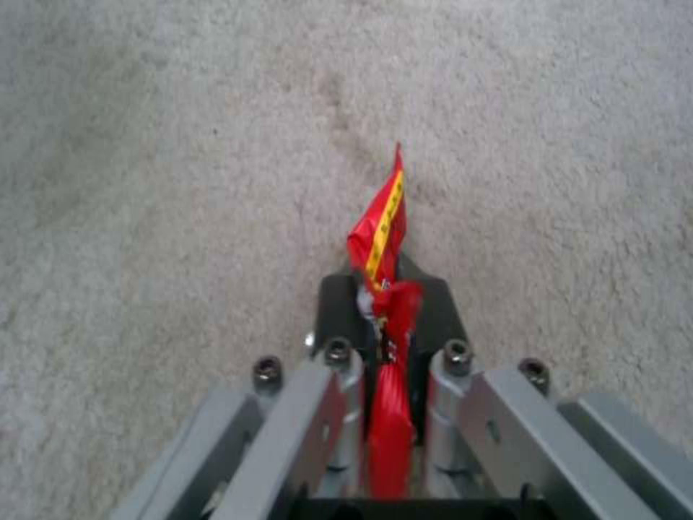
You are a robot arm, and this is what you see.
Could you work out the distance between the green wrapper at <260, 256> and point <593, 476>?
not in the image

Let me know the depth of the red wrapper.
roughly 12.8 centimetres

